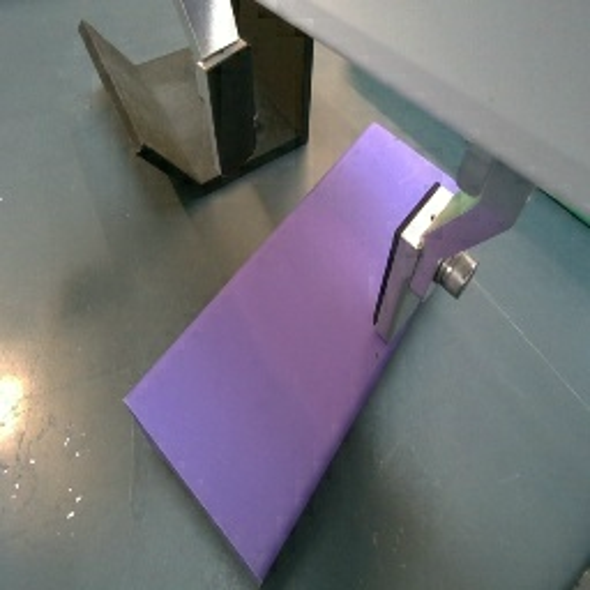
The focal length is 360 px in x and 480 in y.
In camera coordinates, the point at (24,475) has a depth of 5.5in.
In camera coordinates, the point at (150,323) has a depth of 6.8in.
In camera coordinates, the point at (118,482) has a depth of 5.5in.
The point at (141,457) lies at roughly 5.6in from the camera.
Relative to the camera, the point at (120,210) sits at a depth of 8.1in.
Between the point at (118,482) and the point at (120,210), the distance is 4.6in.
